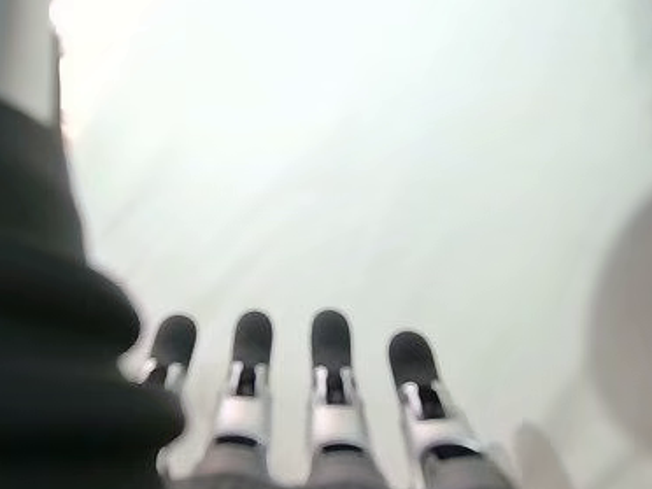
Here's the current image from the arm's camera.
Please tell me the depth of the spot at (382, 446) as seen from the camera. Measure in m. 0.356 meters
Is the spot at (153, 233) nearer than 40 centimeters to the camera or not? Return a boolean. false
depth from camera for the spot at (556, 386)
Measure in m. 0.322 meters
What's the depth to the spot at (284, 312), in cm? 43.2 centimeters
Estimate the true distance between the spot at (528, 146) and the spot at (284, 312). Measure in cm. 20.8 centimeters
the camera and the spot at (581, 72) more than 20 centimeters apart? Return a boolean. true
